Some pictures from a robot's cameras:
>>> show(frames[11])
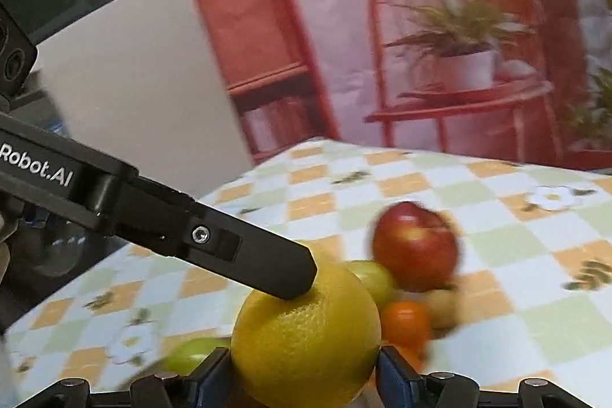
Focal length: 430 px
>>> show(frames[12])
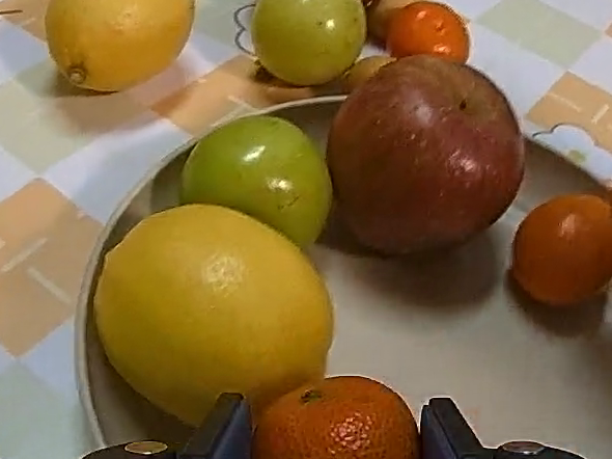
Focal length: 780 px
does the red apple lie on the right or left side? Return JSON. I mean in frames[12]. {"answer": "right"}
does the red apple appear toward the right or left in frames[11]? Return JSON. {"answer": "right"}
